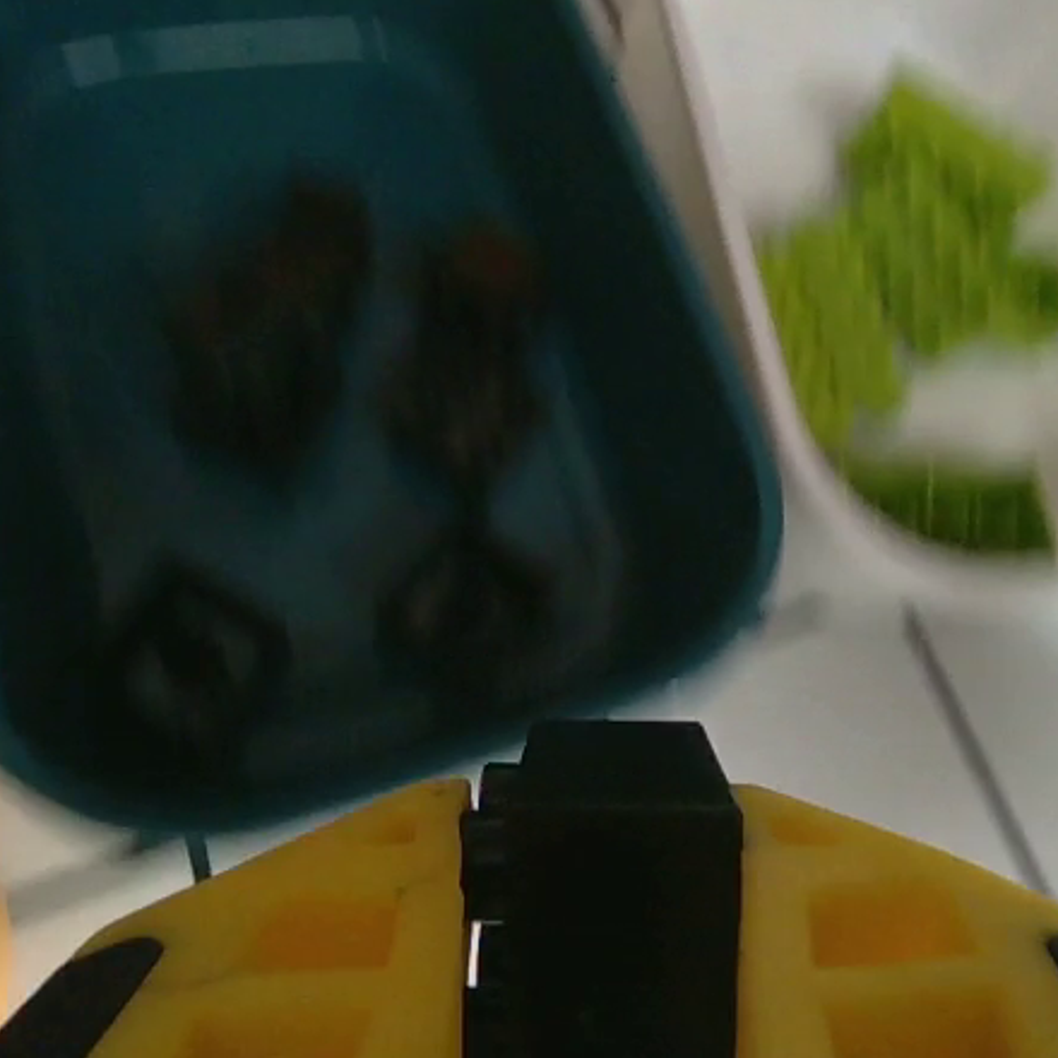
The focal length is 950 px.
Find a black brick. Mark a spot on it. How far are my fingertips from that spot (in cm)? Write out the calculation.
Where the fingertips would meet: pixel (574, 837), depth ~ 9.4 cm
Black brick: pixel (595, 847), depth ~ 6.7 cm
Forward = object depth - fingertip depth = 6.7 - 9.4 = -2.7 cm
Right of the fingertips ~ 0.1 cm
Down from the fingertips ~ -0.9 cm
Total distance = sqrt(forward**2 + right**2 + down**2) = sqrt((-2.7)**2 + 0.1**2 + (-0.9)**2) = 2.8 cm
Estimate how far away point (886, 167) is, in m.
0.31
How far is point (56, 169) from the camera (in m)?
0.26
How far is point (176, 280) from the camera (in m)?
0.26
